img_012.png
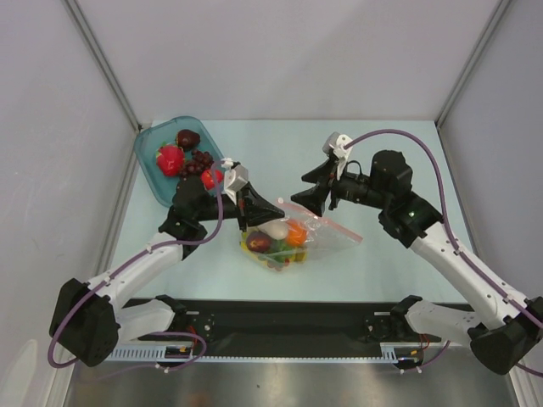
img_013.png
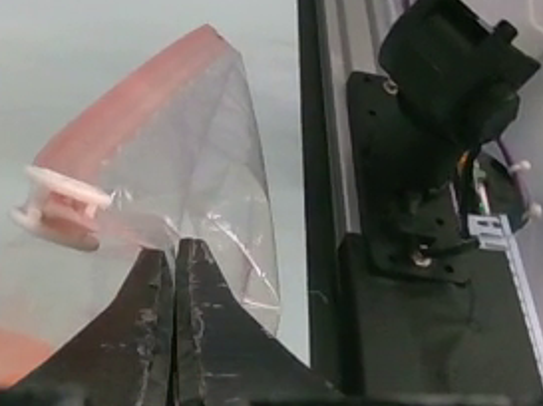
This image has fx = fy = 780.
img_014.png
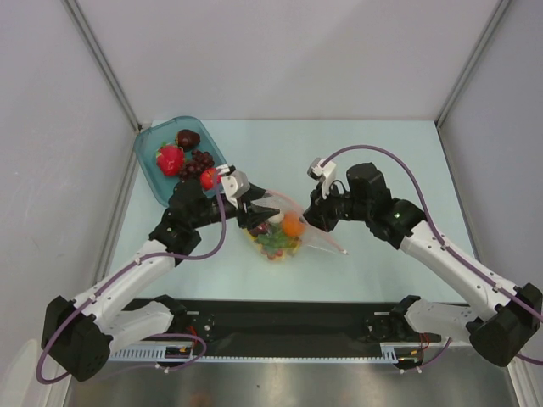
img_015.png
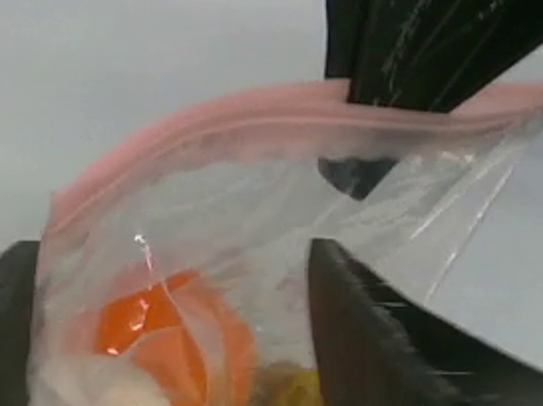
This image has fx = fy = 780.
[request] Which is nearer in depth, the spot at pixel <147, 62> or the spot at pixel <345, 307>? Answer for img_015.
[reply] spot at pixel <345, 307>
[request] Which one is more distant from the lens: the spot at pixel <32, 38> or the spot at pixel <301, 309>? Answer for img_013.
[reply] spot at pixel <32, 38>
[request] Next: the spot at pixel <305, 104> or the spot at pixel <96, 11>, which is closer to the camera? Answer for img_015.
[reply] spot at pixel <305, 104>
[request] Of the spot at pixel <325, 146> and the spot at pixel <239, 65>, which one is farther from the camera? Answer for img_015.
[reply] spot at pixel <239, 65>
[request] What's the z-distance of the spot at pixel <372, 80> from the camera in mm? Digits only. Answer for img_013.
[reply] 640
